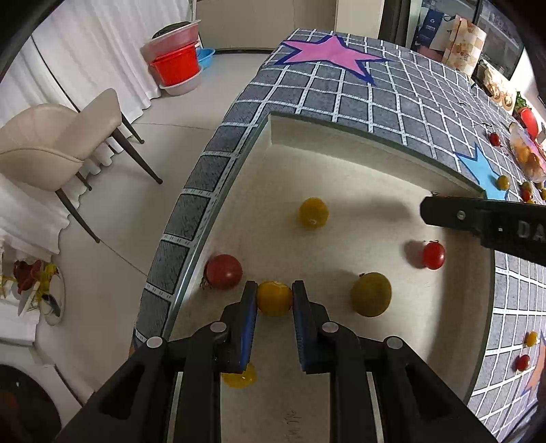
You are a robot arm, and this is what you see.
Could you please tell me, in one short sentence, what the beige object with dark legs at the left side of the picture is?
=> It is a chair.
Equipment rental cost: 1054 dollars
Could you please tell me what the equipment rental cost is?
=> 1054 dollars
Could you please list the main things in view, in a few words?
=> Tray, small red and yellow round fruits, black gripper, star shapes, chair, stacked containers
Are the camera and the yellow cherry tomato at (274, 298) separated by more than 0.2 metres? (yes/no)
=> no
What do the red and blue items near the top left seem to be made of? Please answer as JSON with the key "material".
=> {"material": "plastic"}
